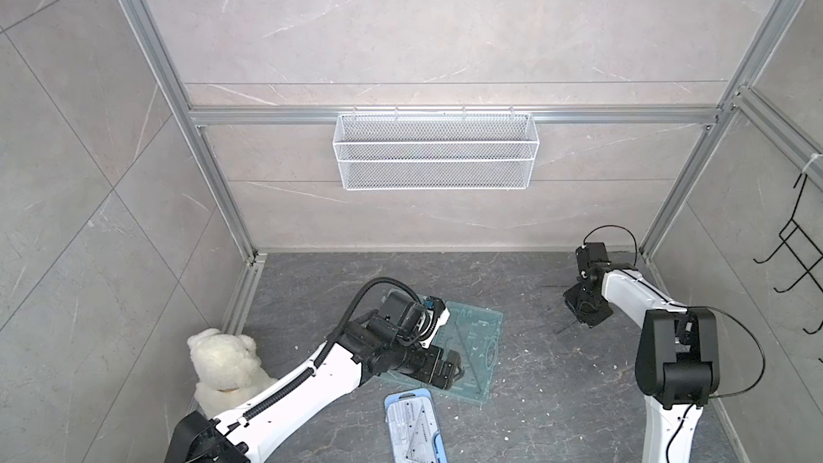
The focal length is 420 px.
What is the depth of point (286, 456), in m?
0.865
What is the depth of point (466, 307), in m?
1.096
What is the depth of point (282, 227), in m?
1.214
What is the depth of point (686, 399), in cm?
60.9
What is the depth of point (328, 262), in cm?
121.1
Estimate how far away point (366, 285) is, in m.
0.648
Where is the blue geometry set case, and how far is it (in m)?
(420, 453), 0.849 m
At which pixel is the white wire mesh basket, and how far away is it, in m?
(484, 156), 0.900 m
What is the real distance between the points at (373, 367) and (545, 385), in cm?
53.2
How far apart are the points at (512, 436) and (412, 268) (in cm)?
52.9
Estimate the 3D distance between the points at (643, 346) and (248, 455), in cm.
54.5
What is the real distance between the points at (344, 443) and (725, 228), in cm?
98.7
